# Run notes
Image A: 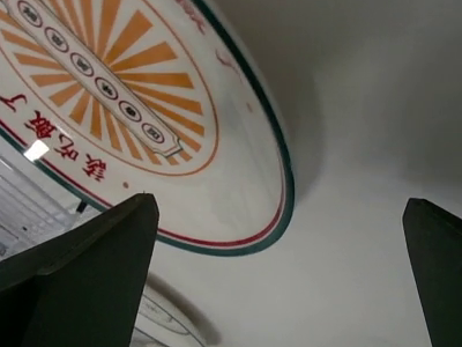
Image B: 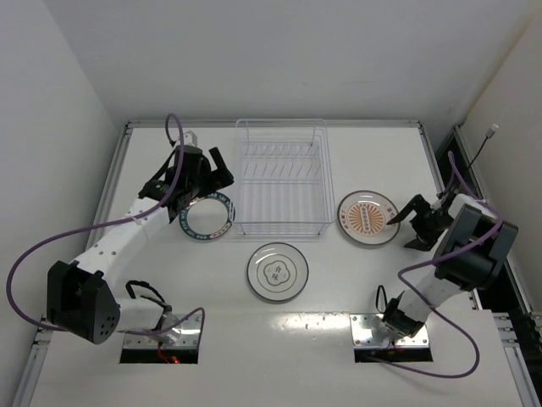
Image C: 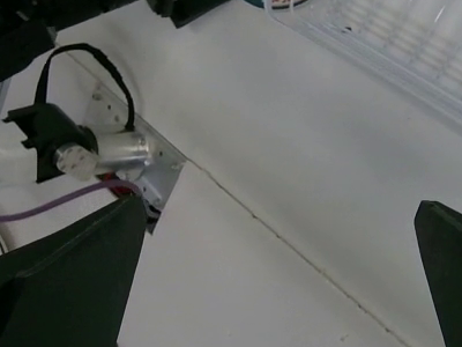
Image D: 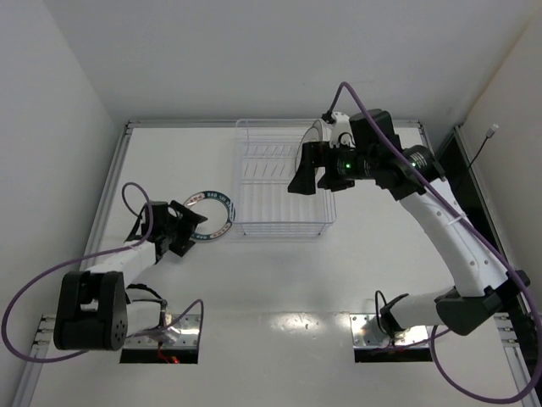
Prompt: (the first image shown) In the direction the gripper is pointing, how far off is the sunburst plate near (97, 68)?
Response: approximately 7.2 cm

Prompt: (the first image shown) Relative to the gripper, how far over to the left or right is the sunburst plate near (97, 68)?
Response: left by 7.8 cm

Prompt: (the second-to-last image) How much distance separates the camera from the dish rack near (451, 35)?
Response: approximately 43.2 cm

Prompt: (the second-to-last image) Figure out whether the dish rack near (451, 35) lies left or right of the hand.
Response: right

